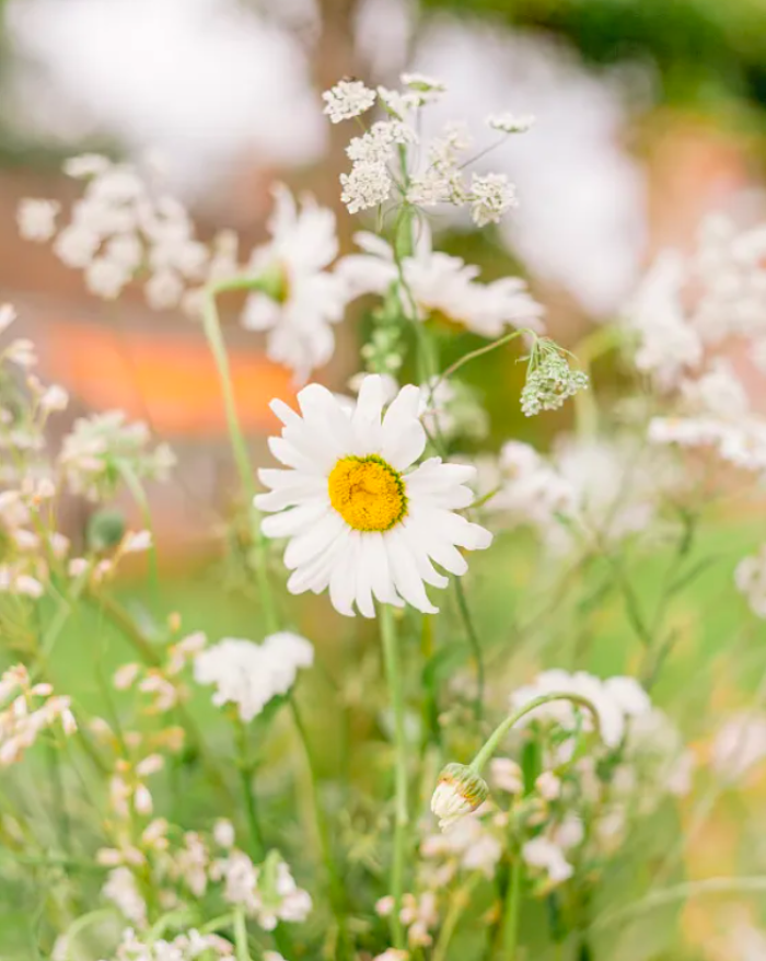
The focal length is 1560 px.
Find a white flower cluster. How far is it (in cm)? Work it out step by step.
Pixel: (129, 235)
Endpoints: (22, 200), (232, 273)
Apparent size = √((232 − 22)² + (273 − 200)²) = 222 px
Physical size ≈ 6.6 cm
Distance from the camera = focal length × physical size ÷ apparent size = 1560 × 6.6 ÷ 222 = 46.4 cm
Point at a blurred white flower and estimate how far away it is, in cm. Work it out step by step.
Pixel: (442, 285)
Endpoints: (344, 258), (538, 317)
Apparent size = √((538 − 344)² + (317 − 258)²) = 203 px
Physical size ≈ 5.1 cm
Distance from the camera = focal length × physical size ÷ apparent size = 1560 × 5.1 ÷ 203 = 39.2 cm
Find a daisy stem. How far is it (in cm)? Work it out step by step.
Pixel: (399, 765)
Endpoints: (386, 604), (403, 949)
Apparent size = √((403 − 386)² + (949 − 604)²) = 345 px
Physical size ≈ 8.4 cm
Distance from the camera = focal length × physical size ÷ apparent size = 1560 × 8.4 ÷ 345 = 38.0 cm
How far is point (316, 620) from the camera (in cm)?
64.7
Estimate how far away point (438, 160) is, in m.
0.332
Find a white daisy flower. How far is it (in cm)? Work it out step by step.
Pixel: (364, 500)
Endpoints: (301, 391), (432, 612)
Apparent size = √((432 − 301)² + (612 − 391)²) = 257 px
Physical size ≈ 5.5 cm
Distance from the camera = focal length × physical size ÷ apparent size = 1560 × 5.5 ÷ 257 = 33.4 cm
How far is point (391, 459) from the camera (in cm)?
32.9
